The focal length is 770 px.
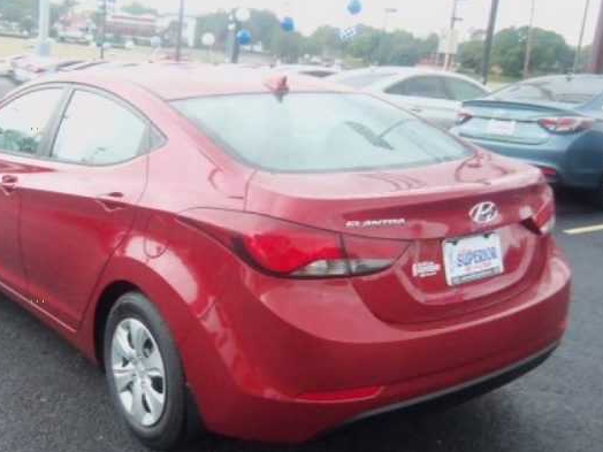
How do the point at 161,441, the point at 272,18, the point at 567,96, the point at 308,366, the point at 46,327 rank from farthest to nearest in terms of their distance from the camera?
the point at 272,18, the point at 567,96, the point at 46,327, the point at 161,441, the point at 308,366

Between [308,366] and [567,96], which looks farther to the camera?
[567,96]

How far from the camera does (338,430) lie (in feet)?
8.60

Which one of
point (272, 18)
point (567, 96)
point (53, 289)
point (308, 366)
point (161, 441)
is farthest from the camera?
point (272, 18)

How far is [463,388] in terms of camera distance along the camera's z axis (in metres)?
2.80

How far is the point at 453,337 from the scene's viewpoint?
108 inches

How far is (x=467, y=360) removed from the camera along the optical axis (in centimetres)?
280

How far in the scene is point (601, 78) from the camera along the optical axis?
897cm

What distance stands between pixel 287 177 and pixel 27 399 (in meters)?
1.67

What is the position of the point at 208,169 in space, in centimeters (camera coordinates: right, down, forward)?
(-35, -21, 288)

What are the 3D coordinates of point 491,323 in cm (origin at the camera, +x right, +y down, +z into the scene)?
(70, 36, 285)

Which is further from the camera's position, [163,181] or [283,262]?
[163,181]

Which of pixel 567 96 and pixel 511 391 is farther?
pixel 567 96

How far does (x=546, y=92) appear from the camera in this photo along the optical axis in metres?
8.81

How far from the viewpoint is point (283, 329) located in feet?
8.22

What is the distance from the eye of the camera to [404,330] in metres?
2.64

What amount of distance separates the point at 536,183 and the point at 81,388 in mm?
2264

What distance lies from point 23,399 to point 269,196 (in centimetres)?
167

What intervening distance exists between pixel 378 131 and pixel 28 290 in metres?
1.94

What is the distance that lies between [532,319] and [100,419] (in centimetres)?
186

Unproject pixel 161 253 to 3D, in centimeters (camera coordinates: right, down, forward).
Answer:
(-53, 10, 286)

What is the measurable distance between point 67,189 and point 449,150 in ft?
5.72

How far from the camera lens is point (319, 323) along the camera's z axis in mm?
2506
